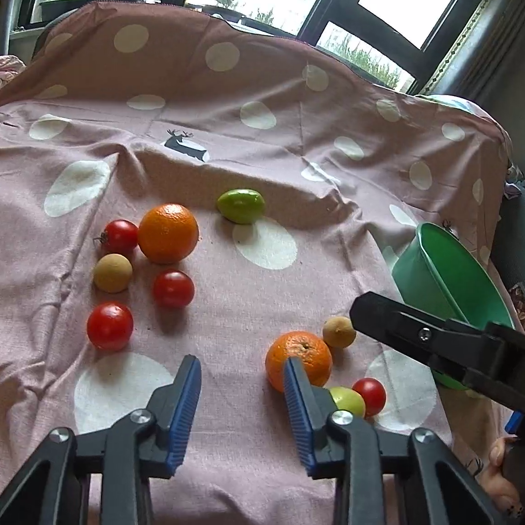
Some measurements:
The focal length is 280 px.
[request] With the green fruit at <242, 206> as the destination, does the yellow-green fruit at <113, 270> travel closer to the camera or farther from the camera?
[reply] farther
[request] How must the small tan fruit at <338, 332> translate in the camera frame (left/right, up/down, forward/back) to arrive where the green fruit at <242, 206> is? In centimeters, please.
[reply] left by 7.6 cm, up by 11.2 cm, forward by 4.4 cm
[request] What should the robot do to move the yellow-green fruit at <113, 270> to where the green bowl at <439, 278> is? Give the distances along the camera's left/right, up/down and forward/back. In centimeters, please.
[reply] right by 25.0 cm, down by 0.3 cm, forward by 2.6 cm
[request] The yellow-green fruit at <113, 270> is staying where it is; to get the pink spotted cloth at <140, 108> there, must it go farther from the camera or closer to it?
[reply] closer
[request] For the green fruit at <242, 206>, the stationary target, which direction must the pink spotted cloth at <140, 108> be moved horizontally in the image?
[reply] right
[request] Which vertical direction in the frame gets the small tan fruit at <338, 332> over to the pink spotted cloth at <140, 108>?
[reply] up
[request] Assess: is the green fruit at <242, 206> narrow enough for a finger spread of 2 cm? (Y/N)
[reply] N
